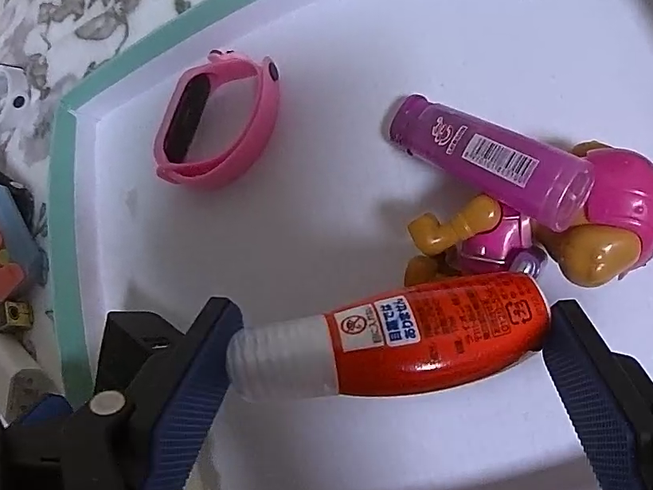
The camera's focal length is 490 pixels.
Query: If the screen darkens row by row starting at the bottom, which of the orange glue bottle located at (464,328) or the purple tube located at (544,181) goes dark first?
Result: The orange glue bottle
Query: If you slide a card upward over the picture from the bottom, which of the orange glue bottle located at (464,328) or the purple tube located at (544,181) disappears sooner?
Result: The orange glue bottle
